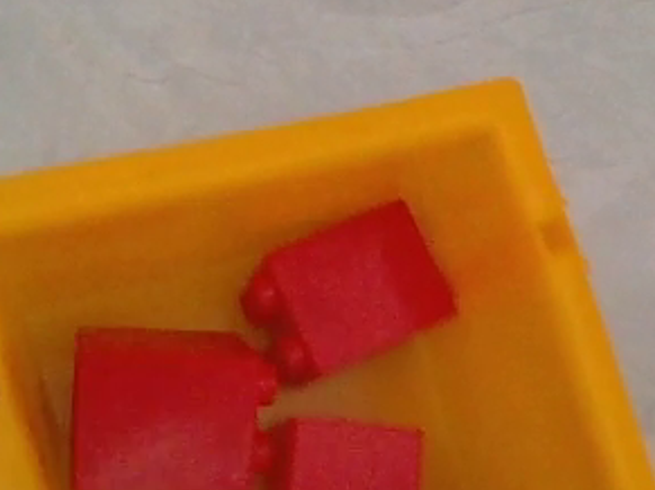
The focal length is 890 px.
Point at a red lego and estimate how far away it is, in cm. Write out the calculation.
Pixel: (345, 293)
Opposite edges: (272, 329), (429, 251)
Size in the image = √((429 - 272)² + (329 - 251)²) = 175 px
Actual size ≈ 4.2 cm
Distance from the camera = focal length · actual size / size in the image = 890 · 4.2 / 175 = 21.4 cm
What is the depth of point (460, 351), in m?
0.23
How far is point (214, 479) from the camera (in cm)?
19.3
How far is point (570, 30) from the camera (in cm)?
28.1
